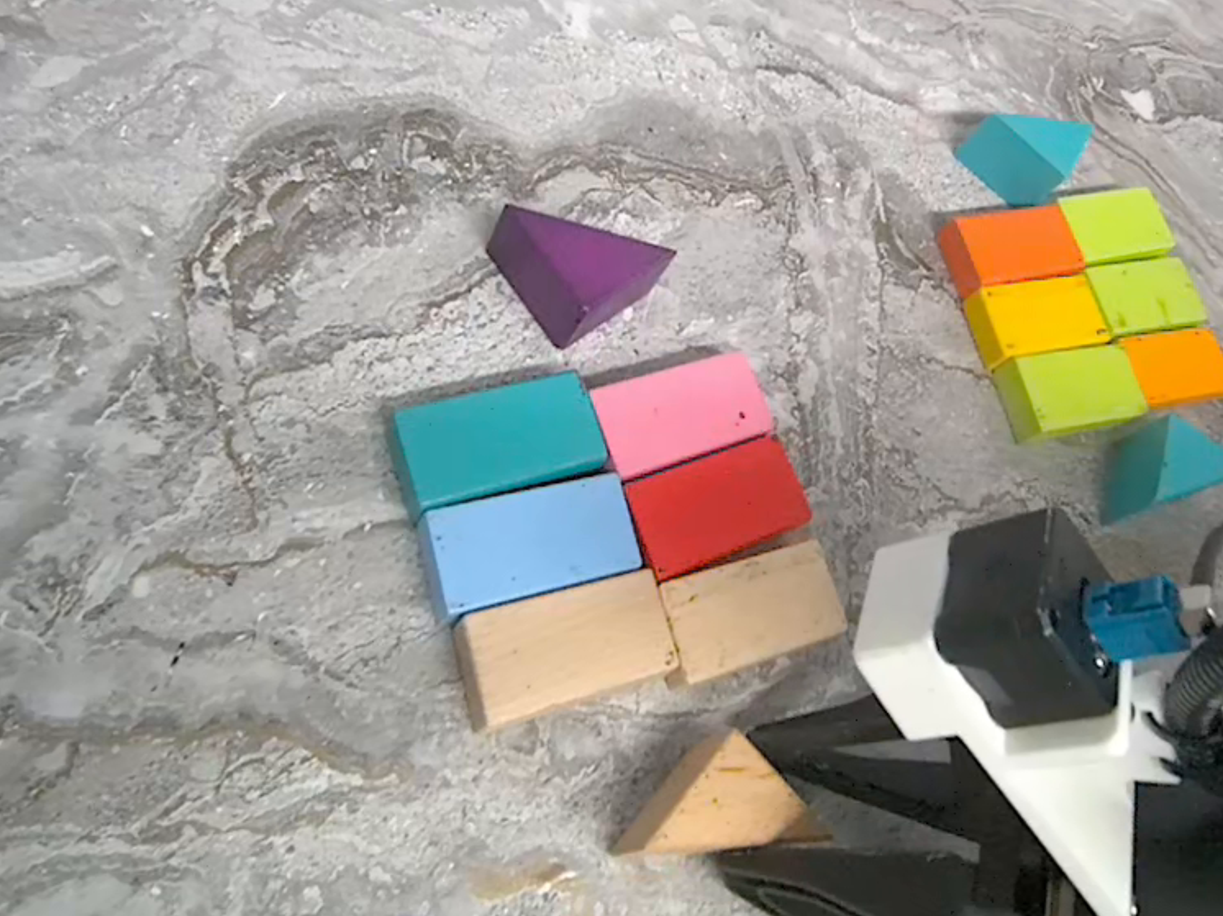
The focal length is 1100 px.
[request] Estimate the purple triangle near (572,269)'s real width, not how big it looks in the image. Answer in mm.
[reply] 48 millimeters
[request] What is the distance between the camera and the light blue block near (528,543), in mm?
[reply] 318 millimeters
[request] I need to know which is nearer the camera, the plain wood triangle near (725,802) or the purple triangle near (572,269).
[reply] The plain wood triangle
